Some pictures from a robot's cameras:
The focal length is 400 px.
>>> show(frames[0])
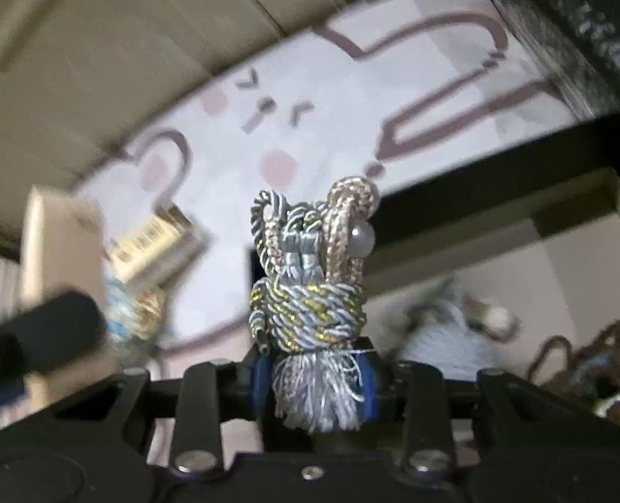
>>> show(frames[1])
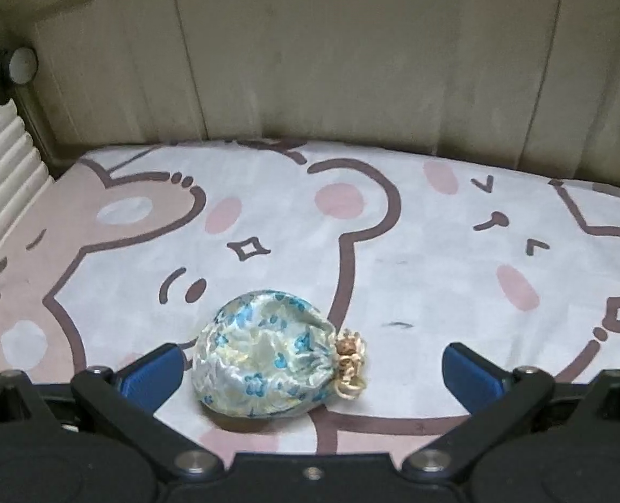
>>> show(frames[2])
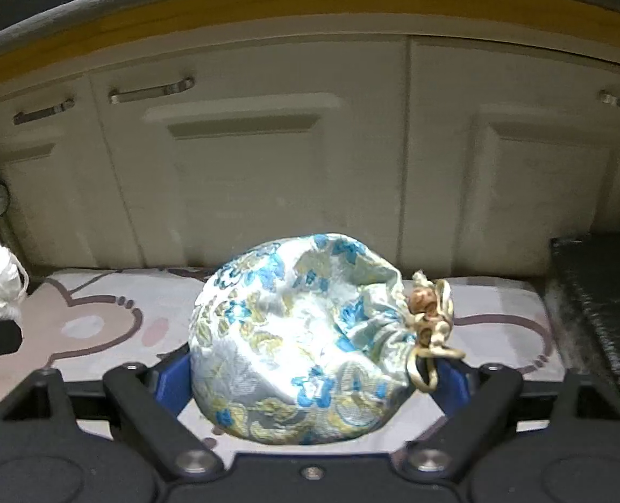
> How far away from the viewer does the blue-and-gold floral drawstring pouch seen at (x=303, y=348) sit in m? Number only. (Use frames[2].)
0.113
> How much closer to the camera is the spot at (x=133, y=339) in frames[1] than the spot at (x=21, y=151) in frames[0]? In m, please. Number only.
0.149
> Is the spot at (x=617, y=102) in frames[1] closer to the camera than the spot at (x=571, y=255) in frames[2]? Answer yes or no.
Yes
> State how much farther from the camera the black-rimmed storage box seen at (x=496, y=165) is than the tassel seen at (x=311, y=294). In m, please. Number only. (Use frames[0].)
0.032
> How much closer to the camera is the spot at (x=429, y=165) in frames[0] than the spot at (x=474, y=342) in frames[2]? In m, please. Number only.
0.160
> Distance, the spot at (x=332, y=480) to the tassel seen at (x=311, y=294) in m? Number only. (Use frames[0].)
0.079
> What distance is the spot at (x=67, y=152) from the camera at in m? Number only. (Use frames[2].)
0.436
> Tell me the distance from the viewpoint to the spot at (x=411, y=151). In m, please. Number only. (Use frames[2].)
0.395
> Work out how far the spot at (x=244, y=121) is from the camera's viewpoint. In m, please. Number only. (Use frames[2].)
0.395
